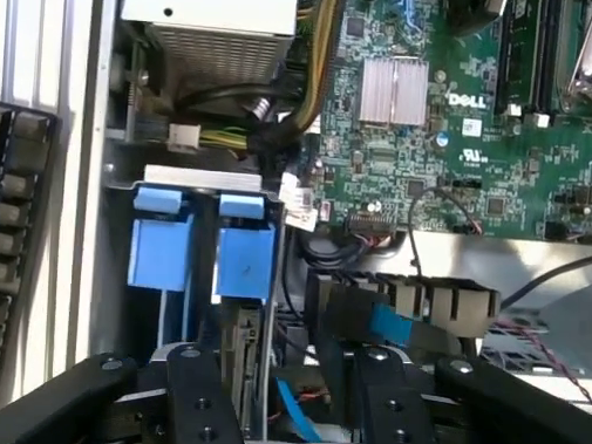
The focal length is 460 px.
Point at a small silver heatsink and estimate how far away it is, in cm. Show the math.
Pixel: (393, 89)
Opposite edges: (361, 89), (427, 92)
Apparent span = √((427 - 361)² + (92 - 89)²) = 66 px
Real span ≈ 4.4 cm
Distance = focal length × real span / apparent span = 460 × 4.4 / 66 = 30.7 cm
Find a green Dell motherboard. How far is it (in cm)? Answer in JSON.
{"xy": [451, 154], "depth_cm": 32.0}
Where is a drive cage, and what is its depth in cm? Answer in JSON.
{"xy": [205, 177], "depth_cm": 17.7}
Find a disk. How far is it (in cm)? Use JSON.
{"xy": [246, 259], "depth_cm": 17.8}
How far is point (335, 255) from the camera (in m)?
0.31
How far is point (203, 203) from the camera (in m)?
0.19
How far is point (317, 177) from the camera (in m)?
0.32
